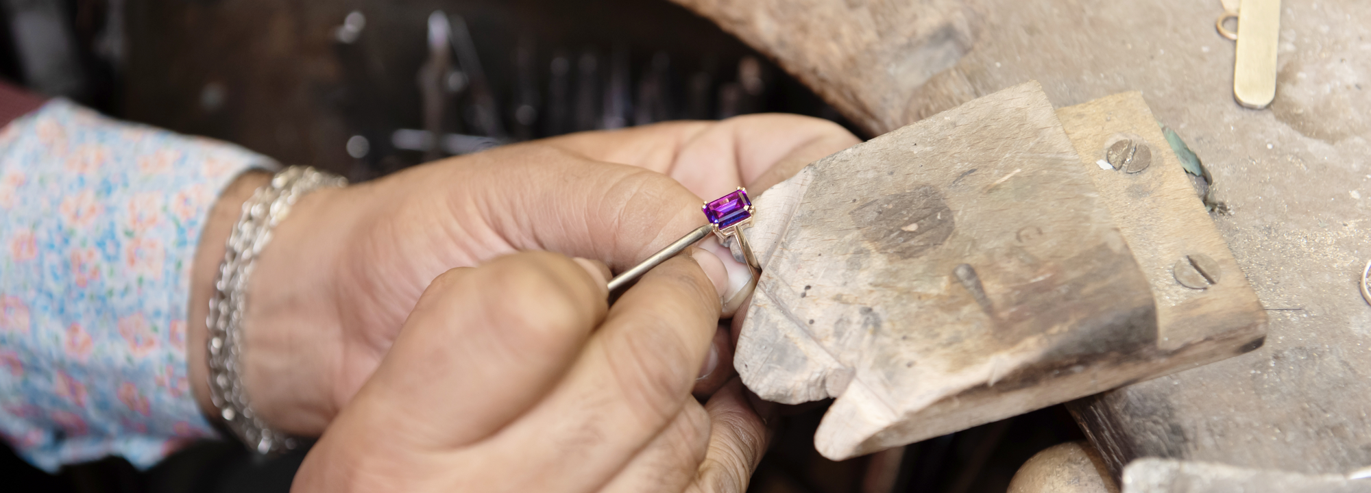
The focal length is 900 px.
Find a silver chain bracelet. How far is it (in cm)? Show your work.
Position in the image: (234, 300)
Endpoints: (229, 426), (275, 174)
Size in the image = sqrt((275 - 229)**2 + (426 - 174)**2) = 256 px
Real size ~ 6.2 cm
Depth = focal length * real size / size in the image = 900 * 6.2 / 256 = 21.8 cm
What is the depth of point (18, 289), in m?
0.220
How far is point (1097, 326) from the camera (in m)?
0.134
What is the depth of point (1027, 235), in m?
0.143
